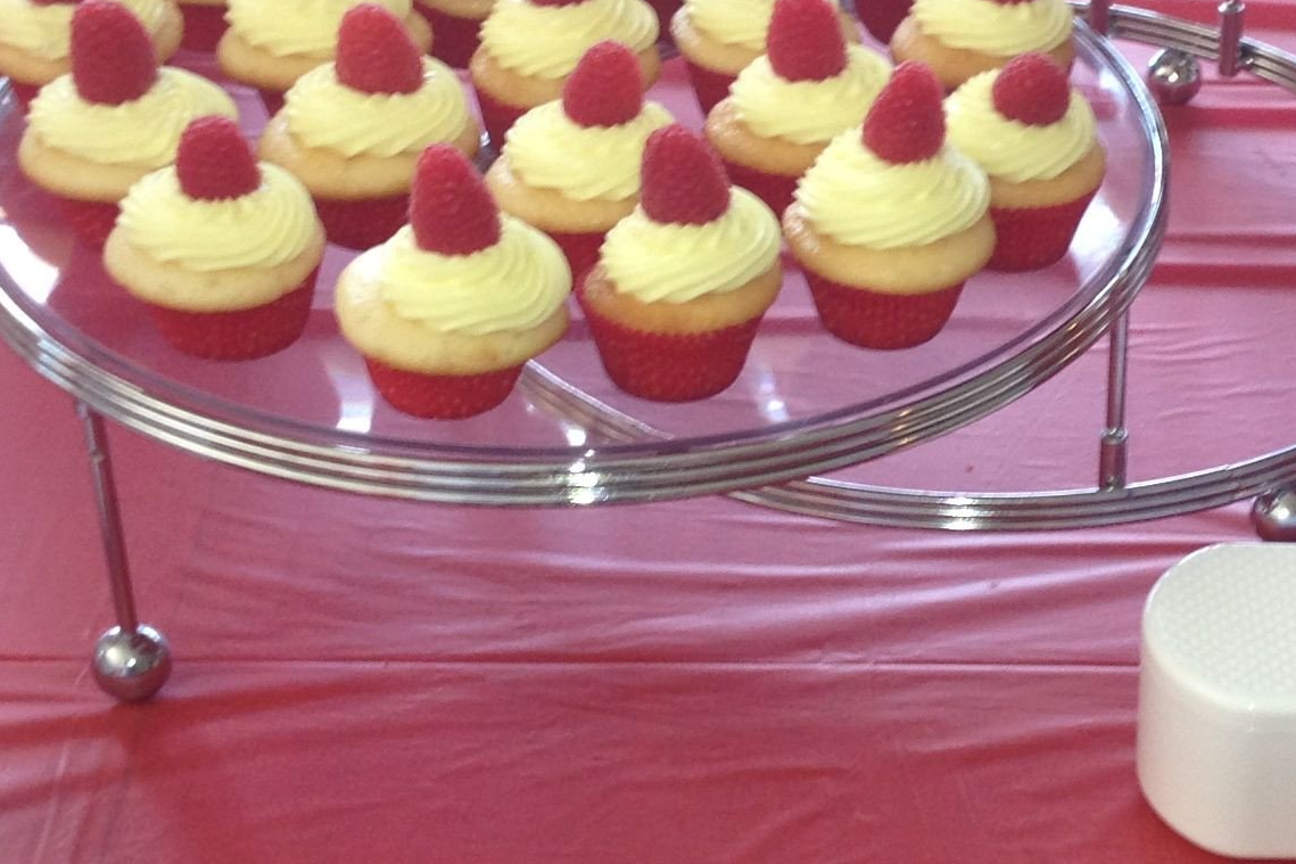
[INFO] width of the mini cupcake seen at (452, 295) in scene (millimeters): 49
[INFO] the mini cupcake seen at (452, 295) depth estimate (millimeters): 990
